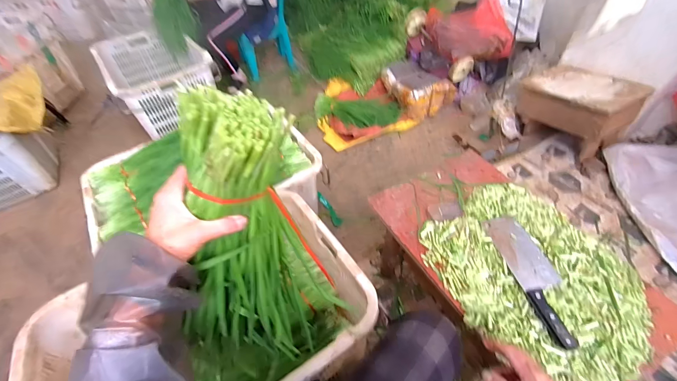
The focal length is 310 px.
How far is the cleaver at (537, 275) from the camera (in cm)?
63.0
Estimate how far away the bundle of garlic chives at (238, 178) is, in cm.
40.5
